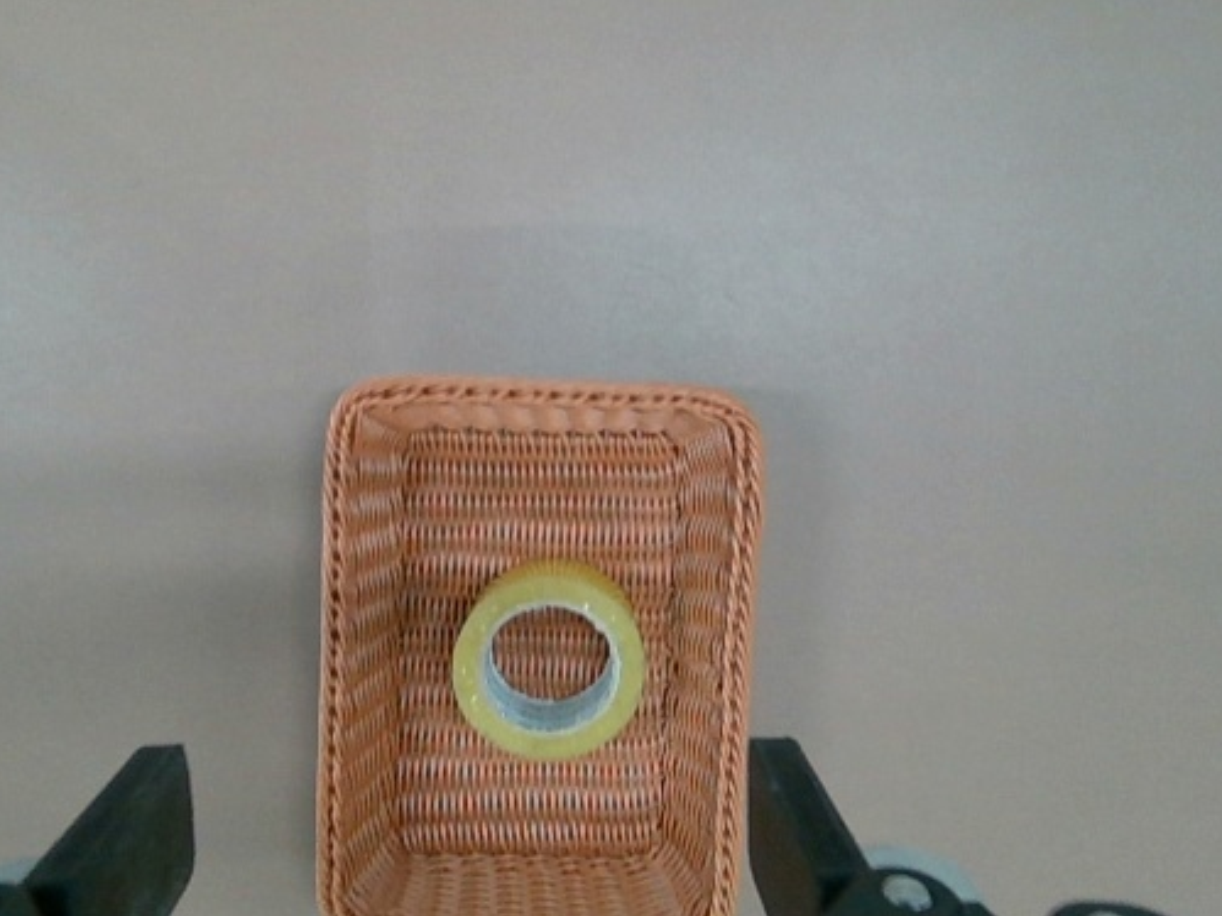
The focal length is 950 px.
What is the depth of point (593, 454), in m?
0.587
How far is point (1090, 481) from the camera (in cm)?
57.9
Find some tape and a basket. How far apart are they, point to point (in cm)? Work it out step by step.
Tape: pixel (471, 667), depth ≈ 55.3 cm
Basket: pixel (356, 655), depth ≈ 55.5 cm
Offset in the image plane ≈ 6.8 cm
Depth offset = 55.5 − 55.3 = 0.2 cm
Distance = √(offset in the image plane² + depth offset²) = √(6.8² + 0.2²) = 6.8 cm
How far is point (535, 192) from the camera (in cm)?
57.9
